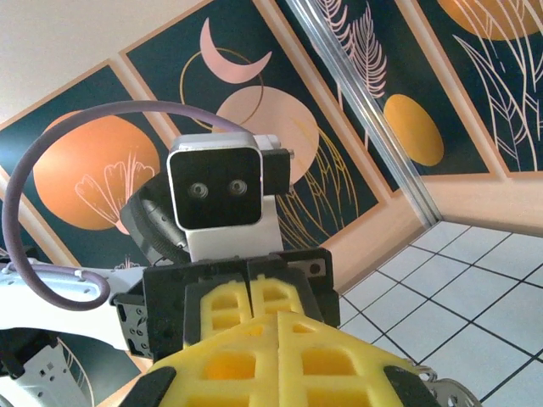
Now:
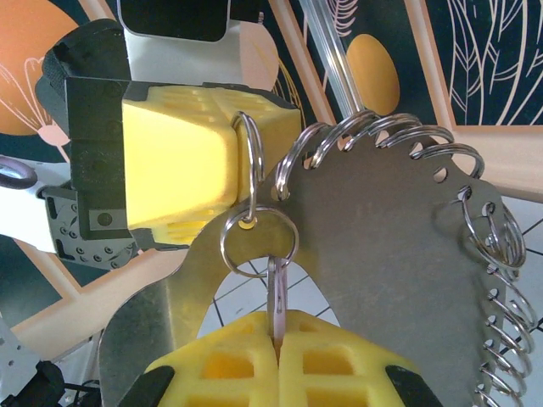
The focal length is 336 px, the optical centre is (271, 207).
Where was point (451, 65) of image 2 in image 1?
[491, 116]
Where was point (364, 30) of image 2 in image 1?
[396, 90]
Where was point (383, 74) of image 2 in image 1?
[423, 128]
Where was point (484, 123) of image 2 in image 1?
[539, 168]
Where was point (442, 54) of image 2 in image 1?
[479, 107]
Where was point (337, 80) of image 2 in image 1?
[378, 138]
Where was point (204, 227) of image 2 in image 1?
out of view
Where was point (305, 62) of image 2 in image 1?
[343, 126]
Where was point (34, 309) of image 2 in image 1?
[117, 385]
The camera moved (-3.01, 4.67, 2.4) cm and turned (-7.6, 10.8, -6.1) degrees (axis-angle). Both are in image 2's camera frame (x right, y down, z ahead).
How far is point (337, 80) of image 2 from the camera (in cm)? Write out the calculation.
Match in image 1: (378, 138)
Lens distortion: small
Corrected for the turn = (378, 138) rotated by (7.6, -10.8, 6.1) degrees = (323, 103)
Shift in y = 103 - 80 = 23 px
Pixels from centre = 103 - 207 = -104 px
Depth = (focal length * move down - pixels from centre * move ahead) / shift = (336 * 4.67 - (-104) * 2.4) / 23 = (1569.12 - (-249.6)) / 23 = 1818.72 / 23 = 79.1 cm
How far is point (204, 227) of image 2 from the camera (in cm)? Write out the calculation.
Match in image 1: out of view, so can't triangulate
Estimated depth ≈ 8.7 cm
